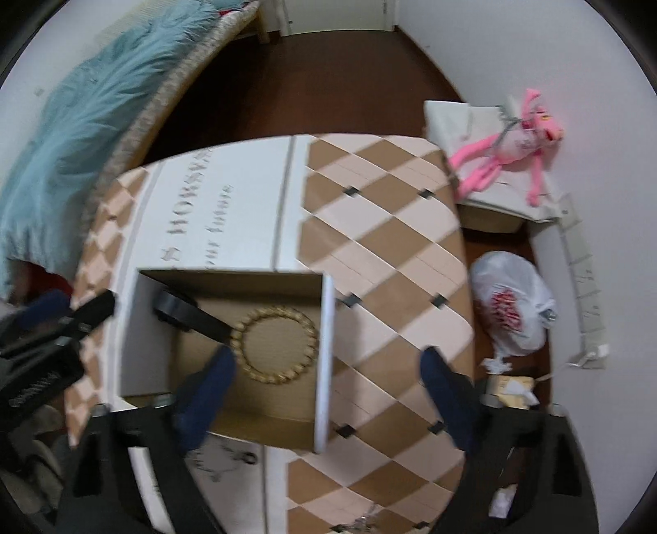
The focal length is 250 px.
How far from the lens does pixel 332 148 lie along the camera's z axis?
0.951 ft

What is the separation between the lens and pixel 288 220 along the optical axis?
10.33 inches

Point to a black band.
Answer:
(187, 313)

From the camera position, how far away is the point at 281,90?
1033mm

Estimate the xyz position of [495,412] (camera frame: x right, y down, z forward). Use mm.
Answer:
(56, 44, 62)

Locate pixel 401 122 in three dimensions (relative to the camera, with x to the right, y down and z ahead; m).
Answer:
(0.319, -0.673, 0.901)

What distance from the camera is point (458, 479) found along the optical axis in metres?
0.167

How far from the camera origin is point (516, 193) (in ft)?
1.731

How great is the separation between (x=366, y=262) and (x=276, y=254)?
0.090 meters

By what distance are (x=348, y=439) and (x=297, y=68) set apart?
5.486 ft

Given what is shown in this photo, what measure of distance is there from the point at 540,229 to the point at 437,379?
0.779 metres

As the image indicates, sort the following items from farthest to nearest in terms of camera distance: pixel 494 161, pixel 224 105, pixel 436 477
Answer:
pixel 224 105, pixel 494 161, pixel 436 477

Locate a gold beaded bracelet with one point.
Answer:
(274, 346)

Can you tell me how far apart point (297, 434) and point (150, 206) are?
0.349 m

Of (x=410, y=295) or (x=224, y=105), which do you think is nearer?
(x=410, y=295)

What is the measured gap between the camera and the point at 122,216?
29.7 centimetres

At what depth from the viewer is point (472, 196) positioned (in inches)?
20.75

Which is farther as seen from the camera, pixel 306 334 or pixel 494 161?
pixel 494 161

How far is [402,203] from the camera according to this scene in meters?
0.258
